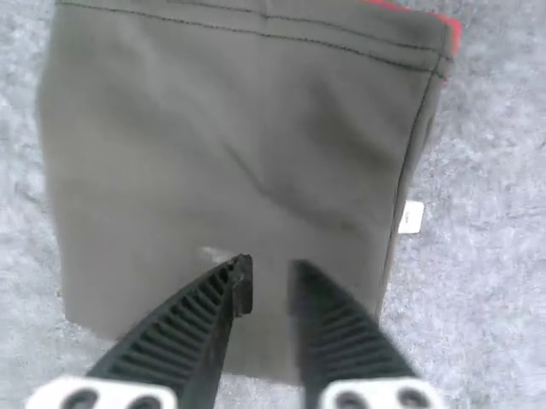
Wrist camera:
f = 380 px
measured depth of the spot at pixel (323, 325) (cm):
10
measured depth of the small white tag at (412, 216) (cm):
21
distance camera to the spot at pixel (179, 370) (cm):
8
